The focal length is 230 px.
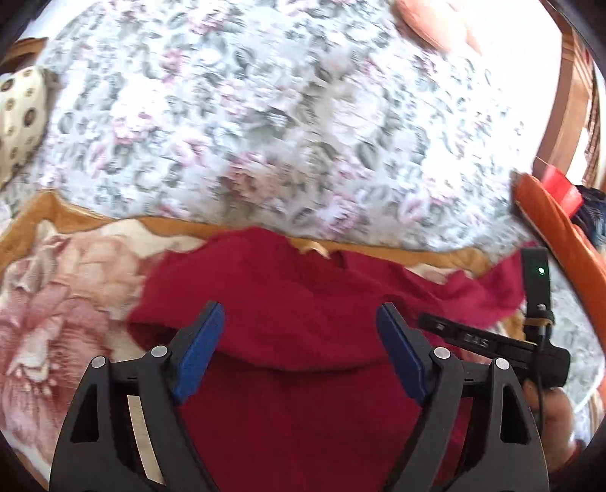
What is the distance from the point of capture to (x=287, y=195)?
376 millimetres

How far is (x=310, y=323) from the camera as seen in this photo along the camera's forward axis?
0.784 feet

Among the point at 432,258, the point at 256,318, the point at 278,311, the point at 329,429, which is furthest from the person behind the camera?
the point at 432,258

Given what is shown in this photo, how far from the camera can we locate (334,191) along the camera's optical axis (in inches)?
15.17

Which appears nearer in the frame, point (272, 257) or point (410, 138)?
point (272, 257)

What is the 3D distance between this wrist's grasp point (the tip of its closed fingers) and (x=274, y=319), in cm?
9.9

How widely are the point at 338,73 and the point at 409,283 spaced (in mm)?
376

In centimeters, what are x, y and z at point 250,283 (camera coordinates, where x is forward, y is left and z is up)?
(24.4, 5.4, -3.8)

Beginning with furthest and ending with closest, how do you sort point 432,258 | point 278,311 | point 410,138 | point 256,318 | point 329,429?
point 432,258, point 410,138, point 278,311, point 256,318, point 329,429

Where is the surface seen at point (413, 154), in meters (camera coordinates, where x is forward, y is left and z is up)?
(0.396, -0.224, 0.184)

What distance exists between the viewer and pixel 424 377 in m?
0.06

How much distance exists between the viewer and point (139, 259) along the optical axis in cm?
26.7

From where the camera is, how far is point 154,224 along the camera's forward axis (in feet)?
1.06

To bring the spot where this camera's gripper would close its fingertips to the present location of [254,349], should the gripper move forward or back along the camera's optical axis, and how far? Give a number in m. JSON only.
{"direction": "forward", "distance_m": 0.059}

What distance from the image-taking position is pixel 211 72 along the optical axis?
29.7 cm

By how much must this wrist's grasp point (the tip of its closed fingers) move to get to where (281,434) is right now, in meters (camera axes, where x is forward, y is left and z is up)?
(0.009, 0.014, -0.112)

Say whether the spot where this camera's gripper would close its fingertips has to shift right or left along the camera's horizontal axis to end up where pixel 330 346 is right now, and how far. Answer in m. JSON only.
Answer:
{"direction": "right", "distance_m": 0.030}

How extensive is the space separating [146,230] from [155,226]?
0.02m

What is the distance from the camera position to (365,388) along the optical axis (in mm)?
189

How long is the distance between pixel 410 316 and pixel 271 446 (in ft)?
0.73

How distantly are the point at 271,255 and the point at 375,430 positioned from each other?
0.799ft

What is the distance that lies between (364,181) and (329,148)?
3.31 inches

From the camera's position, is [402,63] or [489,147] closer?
[402,63]

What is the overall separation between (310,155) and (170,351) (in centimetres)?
35.4

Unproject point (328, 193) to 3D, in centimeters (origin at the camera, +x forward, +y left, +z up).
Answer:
(38.5, -4.8, 9.2)

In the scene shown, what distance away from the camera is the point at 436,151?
401 mm

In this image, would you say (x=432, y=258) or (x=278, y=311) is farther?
(x=432, y=258)
